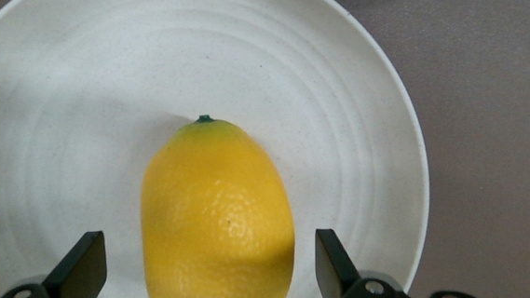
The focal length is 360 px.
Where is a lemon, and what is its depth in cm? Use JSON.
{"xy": [217, 216], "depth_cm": 12.9}
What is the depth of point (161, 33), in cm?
17.3
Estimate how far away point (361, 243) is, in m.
0.179
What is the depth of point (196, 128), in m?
0.152
